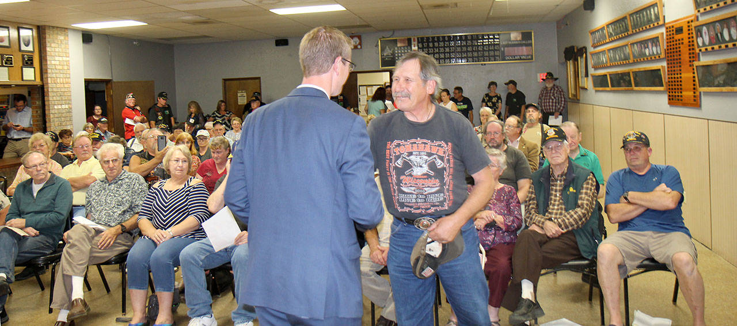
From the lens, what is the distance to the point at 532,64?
40.7ft

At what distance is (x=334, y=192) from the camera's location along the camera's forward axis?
159cm

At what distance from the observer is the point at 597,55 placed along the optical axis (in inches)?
329

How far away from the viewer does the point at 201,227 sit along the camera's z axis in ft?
12.3

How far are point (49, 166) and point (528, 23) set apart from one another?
10310 millimetres

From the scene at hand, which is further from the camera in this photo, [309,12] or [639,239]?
[309,12]

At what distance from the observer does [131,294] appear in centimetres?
349

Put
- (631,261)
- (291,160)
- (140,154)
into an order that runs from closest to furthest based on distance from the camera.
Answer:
(291,160)
(631,261)
(140,154)

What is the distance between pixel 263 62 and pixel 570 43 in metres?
7.04

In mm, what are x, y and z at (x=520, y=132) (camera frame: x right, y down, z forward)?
(1448, -294, 5402)

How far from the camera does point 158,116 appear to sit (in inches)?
459

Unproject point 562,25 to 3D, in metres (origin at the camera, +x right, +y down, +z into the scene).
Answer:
(3.91, -2.76, 11.38)

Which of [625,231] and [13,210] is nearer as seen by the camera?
[625,231]

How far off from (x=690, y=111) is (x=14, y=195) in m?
5.58

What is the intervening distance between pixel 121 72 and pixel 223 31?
232cm

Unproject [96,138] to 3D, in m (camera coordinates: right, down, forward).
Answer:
(-3.22, -0.29, 6.69)

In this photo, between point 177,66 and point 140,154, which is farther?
point 177,66

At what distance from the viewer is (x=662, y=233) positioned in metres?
3.24

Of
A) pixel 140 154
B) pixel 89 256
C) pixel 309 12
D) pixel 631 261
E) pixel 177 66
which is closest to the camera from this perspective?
pixel 631 261

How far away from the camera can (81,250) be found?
367 centimetres

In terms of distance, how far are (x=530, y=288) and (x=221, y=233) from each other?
1.83 metres

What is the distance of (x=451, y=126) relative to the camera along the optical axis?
221 centimetres

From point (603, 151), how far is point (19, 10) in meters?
8.57
